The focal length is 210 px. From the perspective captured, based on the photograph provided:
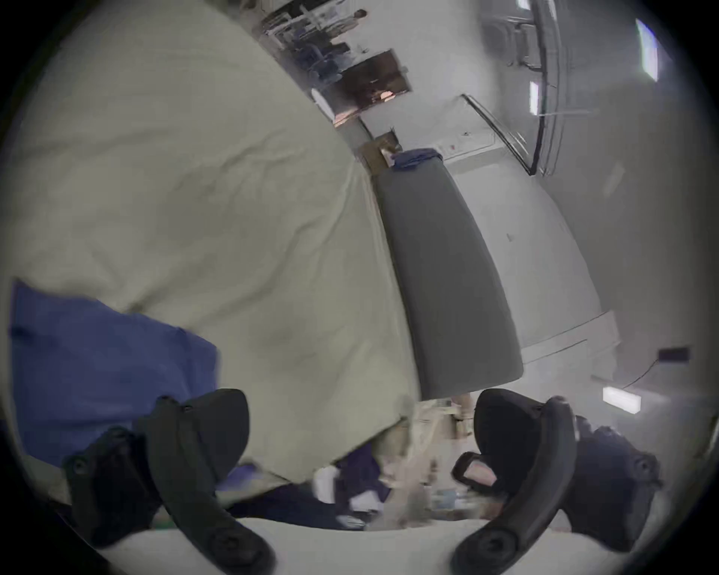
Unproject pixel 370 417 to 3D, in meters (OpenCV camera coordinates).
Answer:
(0.030, 0.347, 0.505)

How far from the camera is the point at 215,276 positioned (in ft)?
0.86

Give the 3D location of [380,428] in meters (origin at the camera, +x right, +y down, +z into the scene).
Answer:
(0.059, 0.408, 0.533)

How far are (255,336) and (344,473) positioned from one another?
533 mm

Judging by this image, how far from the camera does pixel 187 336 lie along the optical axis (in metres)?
0.20

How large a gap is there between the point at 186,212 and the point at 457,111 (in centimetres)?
881.1

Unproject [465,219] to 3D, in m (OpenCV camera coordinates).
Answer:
(0.563, -0.368, 1.010)

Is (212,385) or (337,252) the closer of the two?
(212,385)

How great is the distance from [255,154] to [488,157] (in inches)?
346.27

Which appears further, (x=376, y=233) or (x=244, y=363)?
(x=376, y=233)

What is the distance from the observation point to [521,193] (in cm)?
552.4

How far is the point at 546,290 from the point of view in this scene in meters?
4.80

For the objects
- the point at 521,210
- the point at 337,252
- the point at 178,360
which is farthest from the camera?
the point at 521,210

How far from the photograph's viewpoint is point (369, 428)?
19.12 inches

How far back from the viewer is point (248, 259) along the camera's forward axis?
1.075 ft

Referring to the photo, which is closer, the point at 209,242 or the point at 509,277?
the point at 209,242

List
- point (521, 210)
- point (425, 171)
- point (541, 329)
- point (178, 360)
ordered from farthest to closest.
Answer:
point (521, 210)
point (541, 329)
point (425, 171)
point (178, 360)

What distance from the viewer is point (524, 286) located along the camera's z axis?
5.17m

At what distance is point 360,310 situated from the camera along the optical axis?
639 millimetres

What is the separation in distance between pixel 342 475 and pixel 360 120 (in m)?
8.12

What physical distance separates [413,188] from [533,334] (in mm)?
6225

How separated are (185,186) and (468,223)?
115.3cm

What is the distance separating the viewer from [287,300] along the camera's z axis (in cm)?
38.9
